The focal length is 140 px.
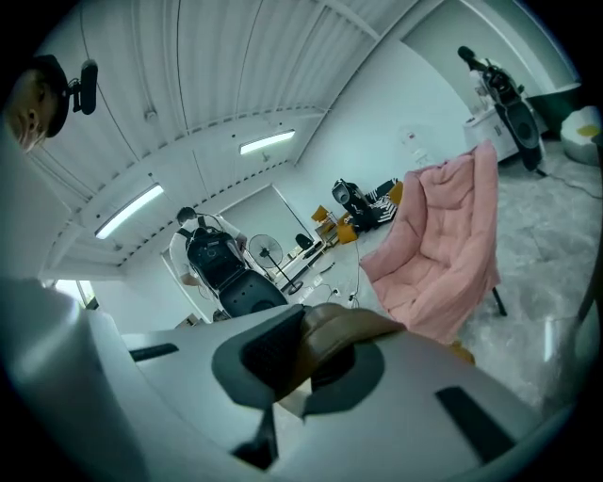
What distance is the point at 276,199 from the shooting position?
401.7 centimetres

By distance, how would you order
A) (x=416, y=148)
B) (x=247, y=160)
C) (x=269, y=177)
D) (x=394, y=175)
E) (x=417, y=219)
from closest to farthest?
1. (x=417, y=219)
2. (x=416, y=148)
3. (x=394, y=175)
4. (x=247, y=160)
5. (x=269, y=177)

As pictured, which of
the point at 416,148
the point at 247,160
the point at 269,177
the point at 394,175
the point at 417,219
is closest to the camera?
the point at 417,219

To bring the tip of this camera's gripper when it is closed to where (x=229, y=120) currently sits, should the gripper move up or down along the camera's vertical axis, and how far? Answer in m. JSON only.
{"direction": "up", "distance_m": 1.755}

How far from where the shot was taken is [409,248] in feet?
2.404

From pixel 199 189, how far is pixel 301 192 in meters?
2.758

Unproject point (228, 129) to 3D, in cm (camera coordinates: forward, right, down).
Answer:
(169.9, -111.6, -165.7)

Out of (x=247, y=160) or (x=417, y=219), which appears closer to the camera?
(x=417, y=219)

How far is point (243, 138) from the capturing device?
2.114 metres

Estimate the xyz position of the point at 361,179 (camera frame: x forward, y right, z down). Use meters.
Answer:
(2.975, 1.352, -1.356)

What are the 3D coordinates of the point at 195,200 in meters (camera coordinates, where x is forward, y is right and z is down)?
(2.668, -2.366, -0.856)

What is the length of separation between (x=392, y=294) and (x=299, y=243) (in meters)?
3.336

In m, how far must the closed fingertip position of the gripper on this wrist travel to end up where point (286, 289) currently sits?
3.361

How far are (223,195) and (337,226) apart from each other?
9.950 feet

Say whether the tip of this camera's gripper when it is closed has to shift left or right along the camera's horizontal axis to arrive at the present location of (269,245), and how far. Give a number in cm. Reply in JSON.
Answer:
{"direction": "left", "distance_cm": 66.7}

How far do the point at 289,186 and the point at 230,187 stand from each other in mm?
1682

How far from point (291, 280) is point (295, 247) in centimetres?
96.6

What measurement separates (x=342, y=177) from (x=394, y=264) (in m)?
3.081

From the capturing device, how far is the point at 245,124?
1832 mm

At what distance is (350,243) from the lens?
3071 millimetres

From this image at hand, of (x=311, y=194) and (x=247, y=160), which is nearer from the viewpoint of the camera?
(x=247, y=160)

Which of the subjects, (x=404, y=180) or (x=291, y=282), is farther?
(x=291, y=282)

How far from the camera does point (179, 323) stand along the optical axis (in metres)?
2.272

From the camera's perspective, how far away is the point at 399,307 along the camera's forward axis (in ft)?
1.821

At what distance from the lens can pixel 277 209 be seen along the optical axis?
13.023 ft

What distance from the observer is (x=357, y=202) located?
275.8 centimetres

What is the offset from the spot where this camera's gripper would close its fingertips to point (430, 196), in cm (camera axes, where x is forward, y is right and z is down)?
(51.6, 72.6, -29.1)
